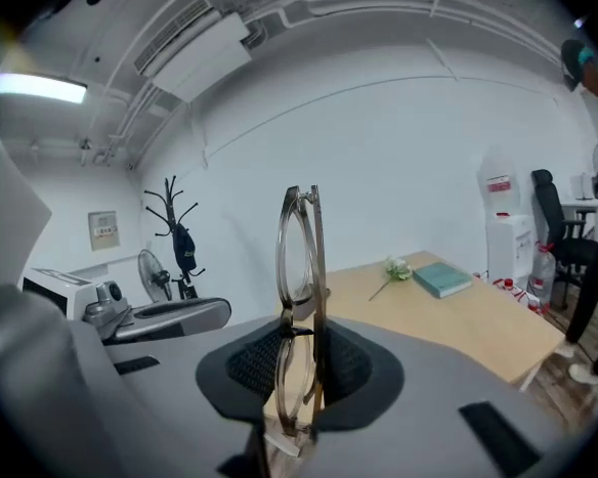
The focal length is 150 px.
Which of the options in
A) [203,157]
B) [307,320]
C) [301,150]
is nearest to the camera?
[307,320]

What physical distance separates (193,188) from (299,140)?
1.485m

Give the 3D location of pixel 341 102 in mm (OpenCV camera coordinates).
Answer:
(386, -1249, 1122)

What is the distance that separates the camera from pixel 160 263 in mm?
2145

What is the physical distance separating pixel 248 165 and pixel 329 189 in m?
0.872

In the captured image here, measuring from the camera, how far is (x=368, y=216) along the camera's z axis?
3.880ft

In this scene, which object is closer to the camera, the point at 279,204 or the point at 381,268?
the point at 381,268

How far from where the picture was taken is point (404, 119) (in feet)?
3.200

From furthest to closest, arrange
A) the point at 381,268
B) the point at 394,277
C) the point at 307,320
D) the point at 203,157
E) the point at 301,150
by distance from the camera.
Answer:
the point at 203,157 > the point at 301,150 > the point at 381,268 > the point at 394,277 > the point at 307,320

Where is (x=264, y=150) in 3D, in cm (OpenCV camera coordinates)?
(-34.0, -86.9, 139.4)

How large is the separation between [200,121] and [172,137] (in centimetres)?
65.1

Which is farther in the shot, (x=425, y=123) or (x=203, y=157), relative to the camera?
(x=203, y=157)

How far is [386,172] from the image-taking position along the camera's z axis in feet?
3.592

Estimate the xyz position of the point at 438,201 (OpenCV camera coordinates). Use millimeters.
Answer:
(1136, -307, 987)

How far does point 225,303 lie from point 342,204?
1.226 m

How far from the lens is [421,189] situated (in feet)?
3.361

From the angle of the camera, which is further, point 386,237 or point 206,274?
point 206,274

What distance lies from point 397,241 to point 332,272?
0.600 metres

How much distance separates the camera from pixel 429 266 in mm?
718

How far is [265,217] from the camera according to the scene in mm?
1461

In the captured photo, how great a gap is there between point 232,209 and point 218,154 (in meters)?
0.716

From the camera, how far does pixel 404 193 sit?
1.071 meters

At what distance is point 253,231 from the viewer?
59.93 inches
